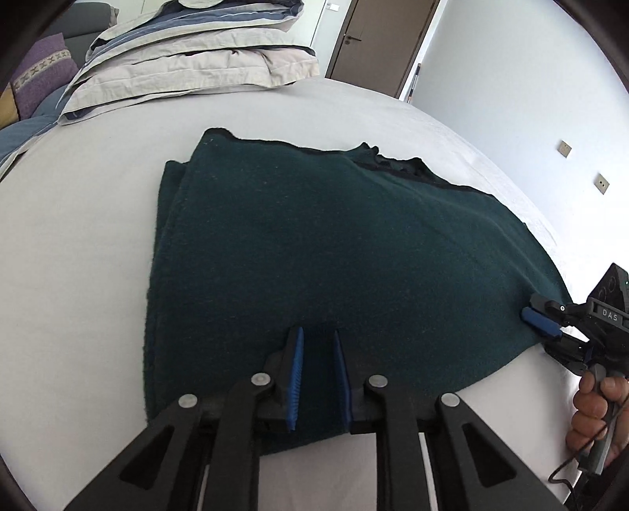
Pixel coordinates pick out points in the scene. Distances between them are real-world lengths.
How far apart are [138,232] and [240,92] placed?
0.496m

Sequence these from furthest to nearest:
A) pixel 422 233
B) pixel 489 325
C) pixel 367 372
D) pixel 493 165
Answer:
pixel 493 165
pixel 422 233
pixel 489 325
pixel 367 372

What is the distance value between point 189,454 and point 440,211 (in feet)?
0.836

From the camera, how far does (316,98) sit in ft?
1.658

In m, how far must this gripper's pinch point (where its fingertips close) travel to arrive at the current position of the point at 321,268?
0.038

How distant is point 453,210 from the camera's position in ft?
0.729

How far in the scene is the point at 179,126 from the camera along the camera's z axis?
0.262 m

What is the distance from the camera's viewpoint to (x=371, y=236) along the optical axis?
6.39 inches

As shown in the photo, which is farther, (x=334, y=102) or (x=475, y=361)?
(x=334, y=102)

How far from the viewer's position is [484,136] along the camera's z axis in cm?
134.1

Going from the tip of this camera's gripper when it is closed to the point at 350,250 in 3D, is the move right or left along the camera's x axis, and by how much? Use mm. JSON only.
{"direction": "right", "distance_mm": 22}

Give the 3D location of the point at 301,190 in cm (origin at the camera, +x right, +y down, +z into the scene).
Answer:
(-1.0, -6.1, 17.5)

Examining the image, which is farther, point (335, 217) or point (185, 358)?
point (335, 217)

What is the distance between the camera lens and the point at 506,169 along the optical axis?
47.66 inches

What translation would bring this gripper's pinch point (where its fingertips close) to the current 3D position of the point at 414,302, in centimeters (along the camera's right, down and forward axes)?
(6.1, -1.6, 0.8)

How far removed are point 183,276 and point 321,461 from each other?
0.373 feet

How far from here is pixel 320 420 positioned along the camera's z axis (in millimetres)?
92

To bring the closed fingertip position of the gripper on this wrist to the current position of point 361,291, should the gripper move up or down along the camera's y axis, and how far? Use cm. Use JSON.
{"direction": "up", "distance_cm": 2.4}

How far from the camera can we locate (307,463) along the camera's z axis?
84 mm

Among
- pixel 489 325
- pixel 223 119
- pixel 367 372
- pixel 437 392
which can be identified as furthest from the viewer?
pixel 223 119

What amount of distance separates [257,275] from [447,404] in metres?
0.106

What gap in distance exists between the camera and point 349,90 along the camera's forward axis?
77.6cm

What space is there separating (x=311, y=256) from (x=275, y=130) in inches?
9.94

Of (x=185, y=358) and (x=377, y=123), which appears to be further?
(x=377, y=123)

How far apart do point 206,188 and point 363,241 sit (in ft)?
0.387

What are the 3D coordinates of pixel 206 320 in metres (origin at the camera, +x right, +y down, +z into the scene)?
(-0.051, 0.023, 0.104)

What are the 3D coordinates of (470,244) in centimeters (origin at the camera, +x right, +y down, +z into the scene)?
(14.6, -2.6, 19.3)
